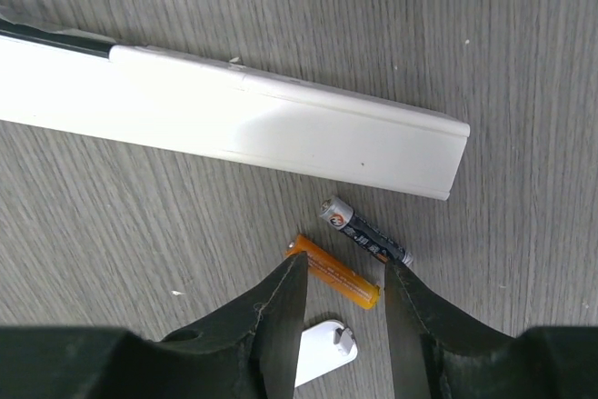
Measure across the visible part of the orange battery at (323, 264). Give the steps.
True size ~ 4.4 cm
Endpoints: (291, 243), (377, 301)
Size in the image = sqrt((377 - 291)**2 + (301 - 243)**2) = 104 px
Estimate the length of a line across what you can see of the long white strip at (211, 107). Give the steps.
True size ~ 2.5 cm
Endpoints: (203, 154), (220, 62)
Size in the image = sqrt((220 - 203)**2 + (154 - 62)**2) = 94 px
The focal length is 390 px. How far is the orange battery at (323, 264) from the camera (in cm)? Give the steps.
Depth = focal length * true size / size in the image = 390 * 4.4 / 104 = 16.5 cm
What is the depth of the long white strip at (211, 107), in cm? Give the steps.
Depth = focal length * true size / size in the image = 390 * 2.5 / 94 = 10.4 cm
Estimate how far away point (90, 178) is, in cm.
13.8
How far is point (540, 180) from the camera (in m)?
0.159
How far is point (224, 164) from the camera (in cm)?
14.2
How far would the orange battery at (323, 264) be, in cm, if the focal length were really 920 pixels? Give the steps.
Depth = focal length * true size / size in the image = 920 * 4.4 / 104 = 38.9 cm
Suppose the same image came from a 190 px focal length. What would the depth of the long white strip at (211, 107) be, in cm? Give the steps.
Depth = focal length * true size / size in the image = 190 * 2.5 / 94 = 5.1 cm
